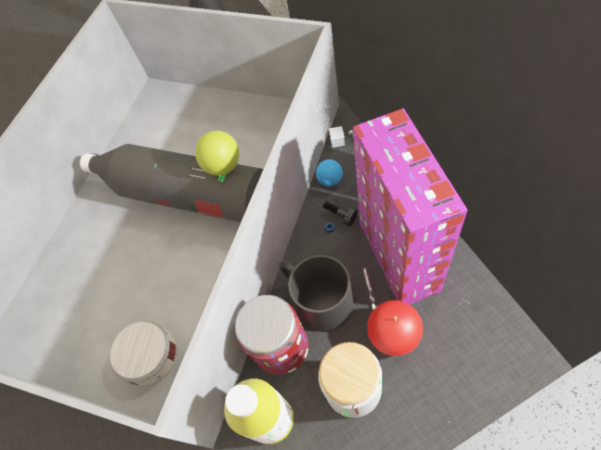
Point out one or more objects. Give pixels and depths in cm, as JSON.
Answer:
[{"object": "block", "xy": [336, 136], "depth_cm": 79.7}, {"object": "can", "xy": [142, 353], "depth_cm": 63.8}, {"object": "jar", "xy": [350, 379], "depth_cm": 51.4}, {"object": "bottle", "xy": [258, 412], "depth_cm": 48.9}]

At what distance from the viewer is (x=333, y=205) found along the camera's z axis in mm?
733

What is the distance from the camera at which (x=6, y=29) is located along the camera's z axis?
1116mm

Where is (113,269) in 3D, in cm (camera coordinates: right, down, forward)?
(-29.3, 7.1, 75.2)

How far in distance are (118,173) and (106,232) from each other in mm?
110

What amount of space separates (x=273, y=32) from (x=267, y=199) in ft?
1.014

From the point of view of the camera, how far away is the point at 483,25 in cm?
82.9

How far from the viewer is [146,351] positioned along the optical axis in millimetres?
639

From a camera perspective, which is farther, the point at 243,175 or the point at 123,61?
the point at 123,61

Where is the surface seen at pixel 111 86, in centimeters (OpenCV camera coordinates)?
(-33.7, -24.8, 87.1)

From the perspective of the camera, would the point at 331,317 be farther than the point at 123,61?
No

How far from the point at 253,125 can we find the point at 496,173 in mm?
540

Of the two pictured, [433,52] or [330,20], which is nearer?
[433,52]

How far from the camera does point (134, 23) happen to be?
84.4 centimetres

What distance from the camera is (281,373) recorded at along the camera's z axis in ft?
2.039

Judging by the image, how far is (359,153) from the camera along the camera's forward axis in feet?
1.828

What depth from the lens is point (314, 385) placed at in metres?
0.619

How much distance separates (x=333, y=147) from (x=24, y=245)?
1.705 ft
